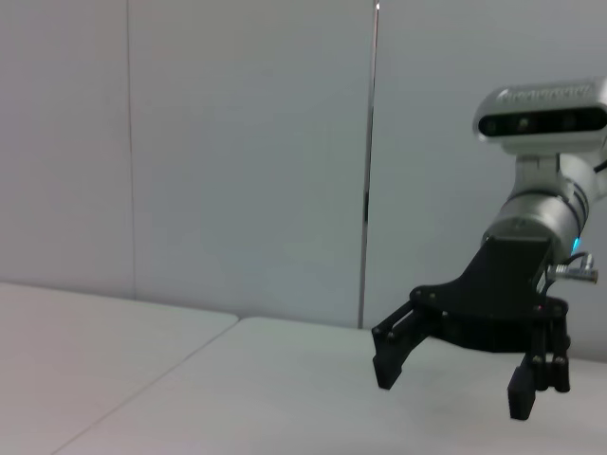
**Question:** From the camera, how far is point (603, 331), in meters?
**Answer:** 0.72 meters from the camera.

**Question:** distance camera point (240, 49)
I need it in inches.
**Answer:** Roughly 31 inches.

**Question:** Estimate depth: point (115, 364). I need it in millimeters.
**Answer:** Around 667 millimeters.

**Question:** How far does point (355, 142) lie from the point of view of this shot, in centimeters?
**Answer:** Depth: 77 centimeters.

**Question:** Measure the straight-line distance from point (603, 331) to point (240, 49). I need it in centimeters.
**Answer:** The distance is about 59 centimeters.

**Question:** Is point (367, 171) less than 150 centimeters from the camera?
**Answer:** yes

